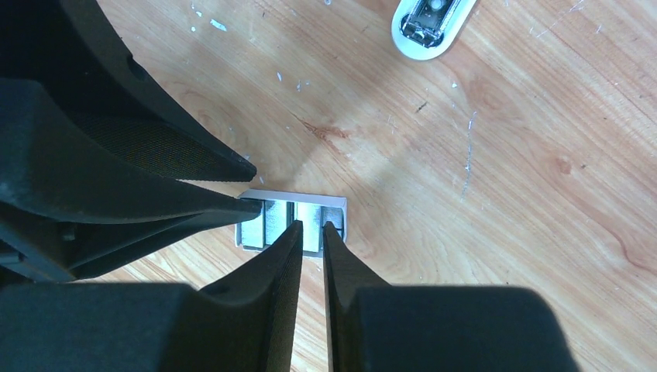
The camera sees the surface at [44, 222] at a depth of 3.4 in.
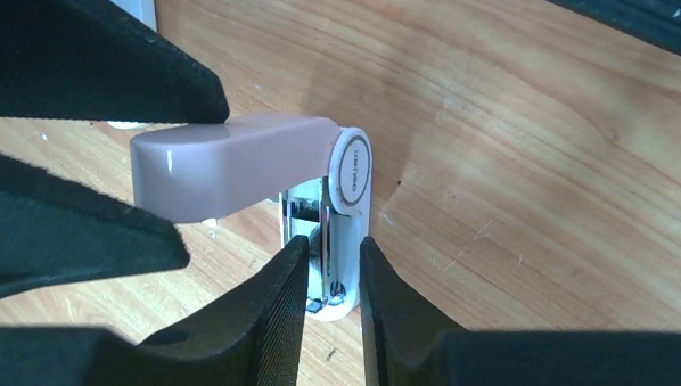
The camera sees the surface at [47, 251] at a depth of 3.3 in.
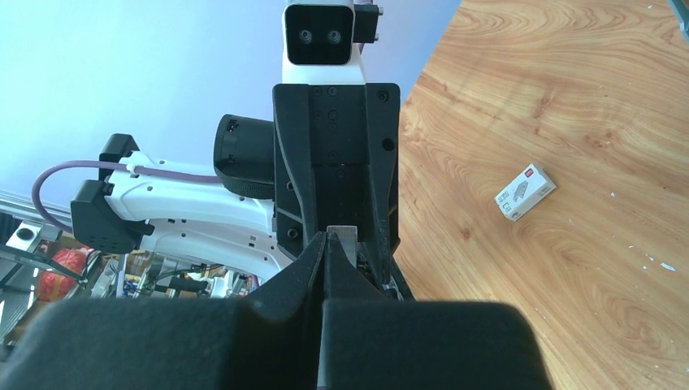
The camera sees the surface at [313, 284] at a depth of 3.5 in.
